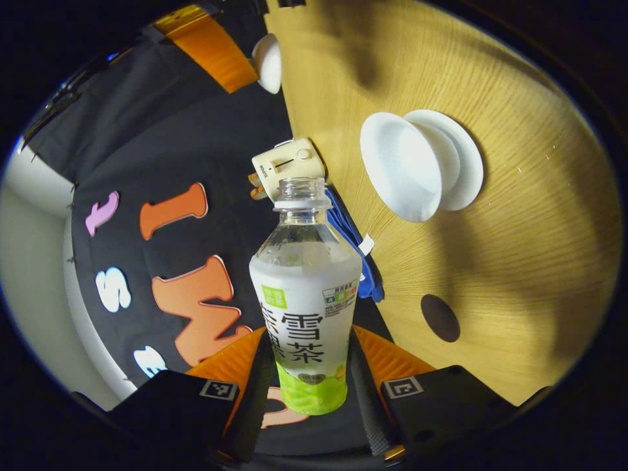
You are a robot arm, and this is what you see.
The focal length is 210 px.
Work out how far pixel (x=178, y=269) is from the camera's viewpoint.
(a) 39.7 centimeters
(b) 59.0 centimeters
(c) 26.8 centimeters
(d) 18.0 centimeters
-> (b)
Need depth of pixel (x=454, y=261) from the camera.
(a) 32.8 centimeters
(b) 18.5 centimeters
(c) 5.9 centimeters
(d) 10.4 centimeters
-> (b)
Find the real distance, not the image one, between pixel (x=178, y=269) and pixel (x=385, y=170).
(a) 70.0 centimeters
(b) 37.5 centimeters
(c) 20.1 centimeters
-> (a)
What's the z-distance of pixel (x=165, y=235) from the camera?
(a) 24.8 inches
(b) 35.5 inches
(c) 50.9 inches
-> (a)
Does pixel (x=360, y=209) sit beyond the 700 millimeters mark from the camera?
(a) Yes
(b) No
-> (b)
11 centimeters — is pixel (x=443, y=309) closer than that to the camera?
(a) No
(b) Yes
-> (a)
